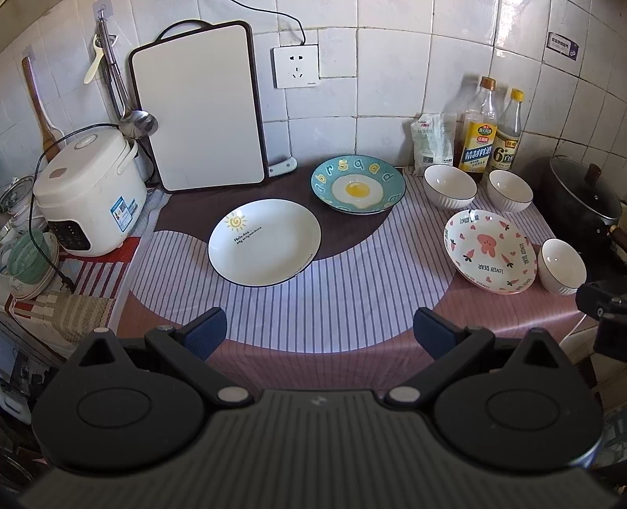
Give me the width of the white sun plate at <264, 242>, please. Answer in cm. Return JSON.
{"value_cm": 19.6}
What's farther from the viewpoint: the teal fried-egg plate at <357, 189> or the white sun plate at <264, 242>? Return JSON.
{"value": "teal fried-egg plate"}
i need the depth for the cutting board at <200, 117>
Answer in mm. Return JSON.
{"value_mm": 529}
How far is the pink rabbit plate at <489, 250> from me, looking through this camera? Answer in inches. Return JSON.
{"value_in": 18.8}
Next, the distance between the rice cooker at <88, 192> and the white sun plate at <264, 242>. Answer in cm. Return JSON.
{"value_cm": 35.5}
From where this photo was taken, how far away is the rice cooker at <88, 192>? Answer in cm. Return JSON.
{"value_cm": 41.5}
